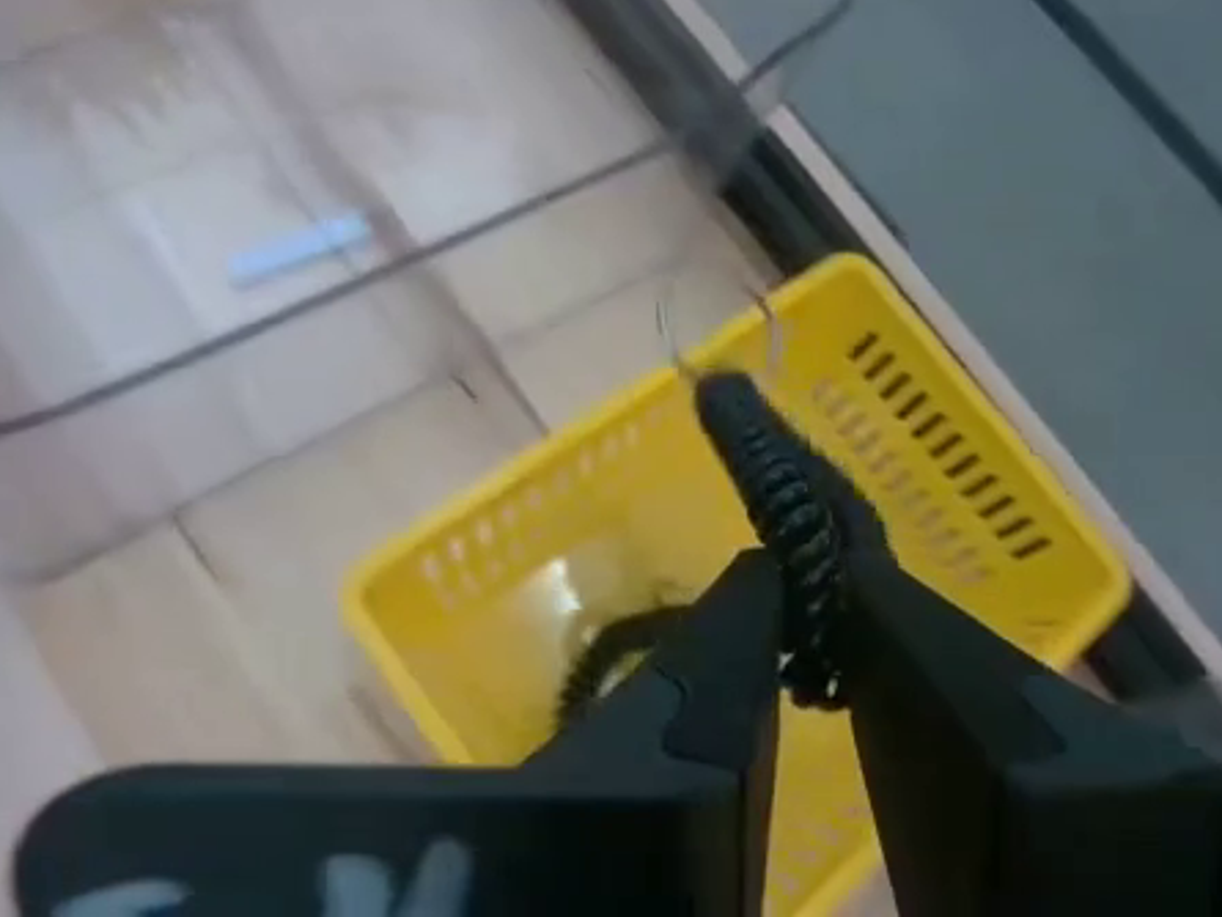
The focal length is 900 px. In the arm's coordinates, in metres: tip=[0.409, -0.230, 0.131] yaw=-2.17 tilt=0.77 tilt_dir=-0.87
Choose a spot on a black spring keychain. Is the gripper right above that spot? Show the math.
Black spring keychain: at (786, 523)
Spot straight below the gripper: (633, 690)
Error right in the picture ≈ -0.005 m, ignoring height (the point only appears right of the landing spot because of the viewpoint)
Error up in the picture ≈ 0.007 m
Picture right, in the arm's axes = (cos(yaw), sin(yaw)) = (cos(-2.17), sin(-2.17)) = (-0.564, -0.826)
Picture up, in the arm's axes = (-sin(yaw), cos(yaw)) = (0.826, -0.564)
Move = error right × picture right + error up × picture up = -0.005 × (-0.564, -0.826) + 0.007 × (0.826, -0.564) = (0.009, 0.000) m
Goal = tip + move = (0.409, -0.230) + (0.009, 0.000) = (0.418, -0.230) m
Distance to move = √(0.009² + 0.000²) = 0.009 m
Lined up (within 0.02 m)? 0.009 < 0.02, so yes
